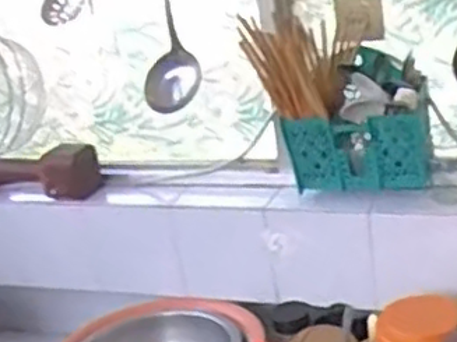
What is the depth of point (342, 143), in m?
1.035
